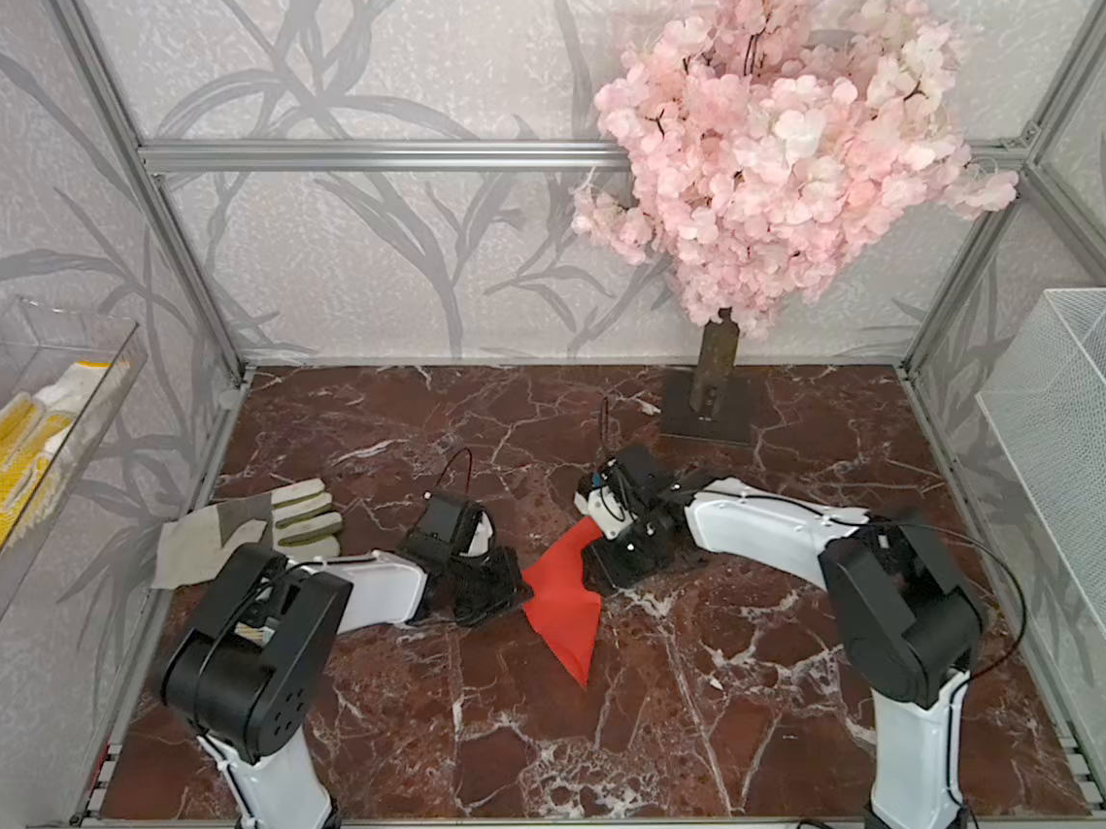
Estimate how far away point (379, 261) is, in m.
1.118
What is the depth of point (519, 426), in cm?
114.8
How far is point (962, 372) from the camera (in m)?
1.164
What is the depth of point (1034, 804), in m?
0.799
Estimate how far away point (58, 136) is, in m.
0.839
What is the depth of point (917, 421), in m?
1.168
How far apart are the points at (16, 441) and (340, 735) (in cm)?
47.0
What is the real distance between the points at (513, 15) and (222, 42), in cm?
35.4
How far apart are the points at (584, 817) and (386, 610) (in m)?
0.353
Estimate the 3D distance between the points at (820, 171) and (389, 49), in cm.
55.5
